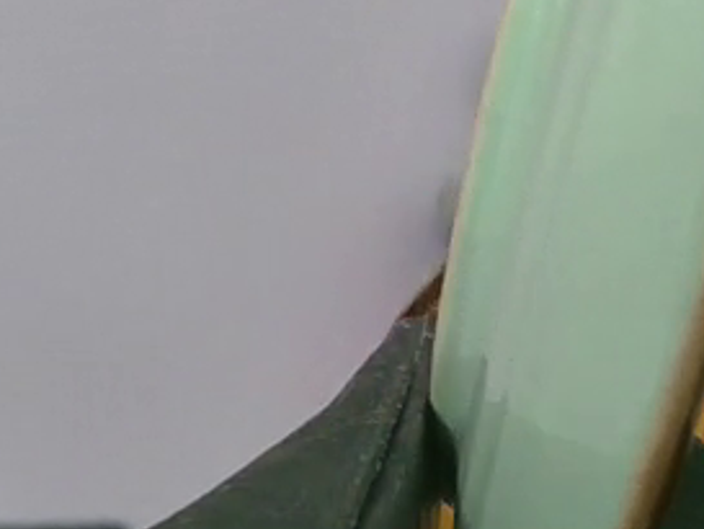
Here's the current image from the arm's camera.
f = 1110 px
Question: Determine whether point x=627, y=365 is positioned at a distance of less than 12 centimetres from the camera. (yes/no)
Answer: yes

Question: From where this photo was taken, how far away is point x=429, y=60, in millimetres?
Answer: 771 millimetres

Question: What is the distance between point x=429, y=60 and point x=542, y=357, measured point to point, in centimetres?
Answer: 71.3 centimetres

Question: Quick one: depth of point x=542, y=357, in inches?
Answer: 2.9 inches

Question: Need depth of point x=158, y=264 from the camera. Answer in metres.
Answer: 0.692 metres

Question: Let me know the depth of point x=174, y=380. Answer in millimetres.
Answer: 706 millimetres

